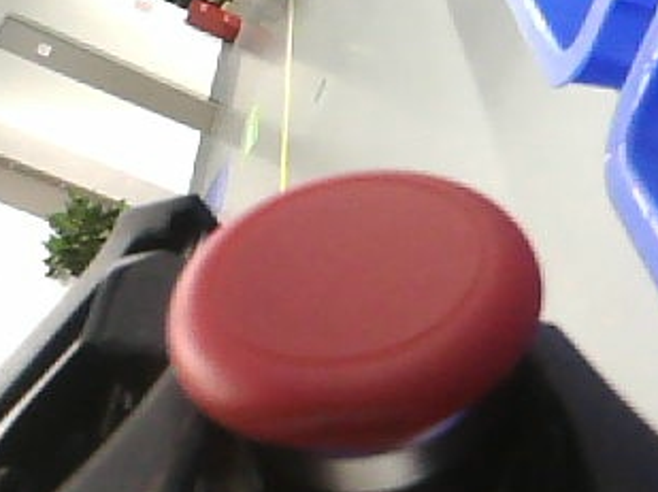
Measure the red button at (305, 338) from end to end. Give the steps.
True size ≈ 3.3 cm
Opposite edges: (194, 400), (512, 224)
Size in pixels = √((512 − 194)² + (400 − 224)²) = 363 px
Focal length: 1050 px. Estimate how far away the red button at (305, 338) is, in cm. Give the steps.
Distance from the camera = focal length × true size / size in pixels = 1050 × 3.3 / 363 = 9.5 cm
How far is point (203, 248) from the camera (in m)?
0.11
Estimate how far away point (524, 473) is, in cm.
8.3
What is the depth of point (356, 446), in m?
0.09
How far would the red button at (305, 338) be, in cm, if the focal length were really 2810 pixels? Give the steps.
Distance from the camera = focal length × true size / size in pixels = 2810 × 3.3 / 363 = 25.5 cm
